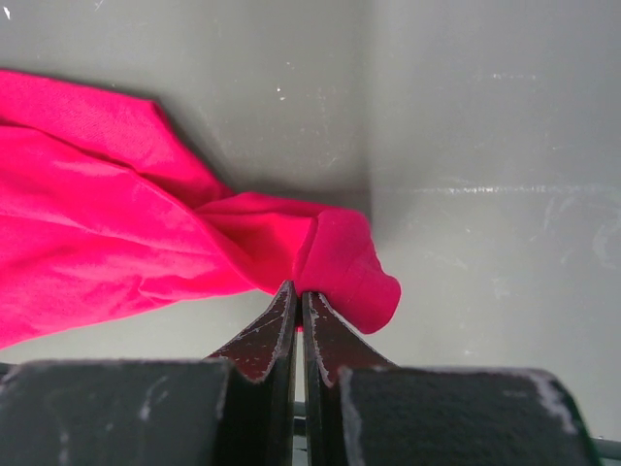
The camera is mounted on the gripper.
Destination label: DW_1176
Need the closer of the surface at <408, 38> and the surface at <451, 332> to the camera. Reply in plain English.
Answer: Measured from the camera, the closer of the surface at <408, 38> and the surface at <451, 332> is the surface at <408, 38>.
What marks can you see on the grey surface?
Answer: The grey surface has pale scuffs, scratches and small specks, including a whitish line on the right.
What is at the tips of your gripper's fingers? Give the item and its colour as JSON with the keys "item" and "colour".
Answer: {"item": "cloth", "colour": "pinkish red"}
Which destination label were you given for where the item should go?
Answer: The destination label is DW_1176.
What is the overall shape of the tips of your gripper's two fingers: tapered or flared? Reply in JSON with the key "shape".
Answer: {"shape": "tapered"}
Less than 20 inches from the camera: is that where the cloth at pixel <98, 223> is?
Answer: Yep.
